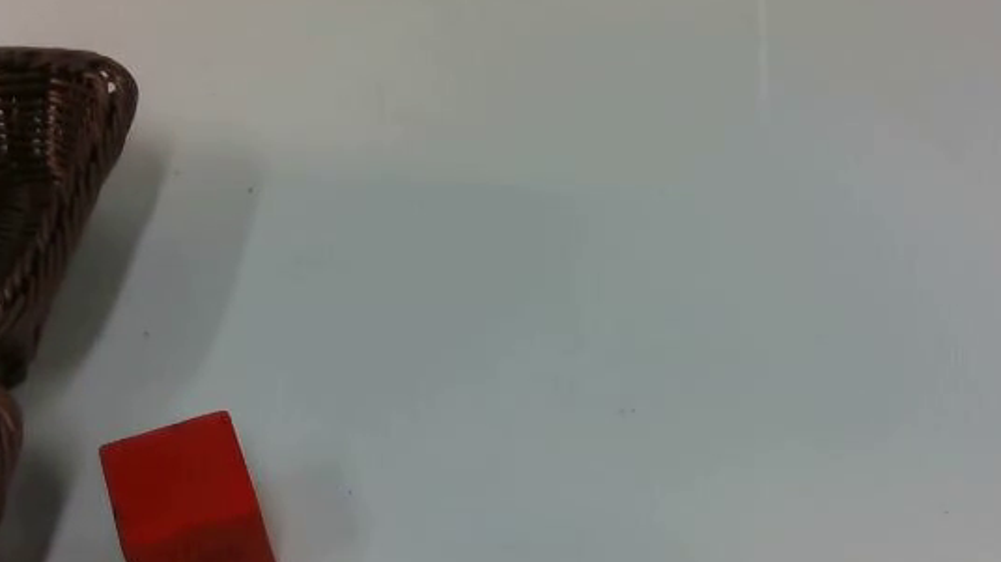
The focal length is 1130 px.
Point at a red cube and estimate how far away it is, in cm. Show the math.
Position in the image: (189, 510)
Edge pixels: (119, 534), (256, 493)
Size in pixels = √((256 − 119)² + (534 − 493)²) = 143 px
Actual size ≈ 4.7 cm
Depth = focal length × actual size / size in pixels = 1130 × 4.7 / 143 = 37.1 cm
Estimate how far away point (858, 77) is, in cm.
64.6
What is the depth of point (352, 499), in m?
0.460
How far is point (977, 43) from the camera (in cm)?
66.9
